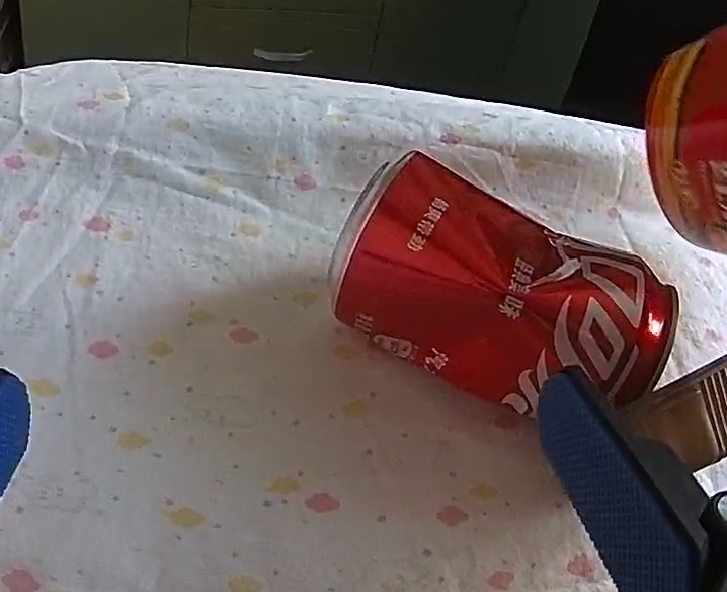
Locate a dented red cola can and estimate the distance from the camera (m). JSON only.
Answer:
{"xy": [493, 309], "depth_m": 0.181}

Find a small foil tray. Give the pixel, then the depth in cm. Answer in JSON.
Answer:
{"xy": [716, 400], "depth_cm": 15.9}

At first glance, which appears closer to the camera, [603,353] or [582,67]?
[603,353]

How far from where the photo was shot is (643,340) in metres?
0.17

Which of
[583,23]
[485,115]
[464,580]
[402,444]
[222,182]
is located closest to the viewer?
[464,580]

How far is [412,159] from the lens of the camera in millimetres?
197

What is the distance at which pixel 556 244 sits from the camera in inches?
7.83

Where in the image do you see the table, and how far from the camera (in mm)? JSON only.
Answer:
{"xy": [179, 552], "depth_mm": 160}

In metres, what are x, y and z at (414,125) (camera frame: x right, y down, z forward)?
(0.025, -0.079, 0.285)

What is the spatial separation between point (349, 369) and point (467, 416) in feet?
0.14

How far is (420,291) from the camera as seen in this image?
18.7 centimetres

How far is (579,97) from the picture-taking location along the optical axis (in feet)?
4.40

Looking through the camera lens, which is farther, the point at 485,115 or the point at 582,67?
the point at 582,67

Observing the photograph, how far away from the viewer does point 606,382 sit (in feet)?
0.57

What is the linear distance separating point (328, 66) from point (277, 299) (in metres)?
1.34

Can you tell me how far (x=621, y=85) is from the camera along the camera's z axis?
120.5 cm

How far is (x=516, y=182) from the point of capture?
29.7 cm

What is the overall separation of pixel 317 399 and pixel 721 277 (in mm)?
233

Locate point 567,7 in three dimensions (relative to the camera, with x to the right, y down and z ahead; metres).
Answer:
(0.505, -0.656, 1.308)

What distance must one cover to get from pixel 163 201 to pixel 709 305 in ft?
0.86
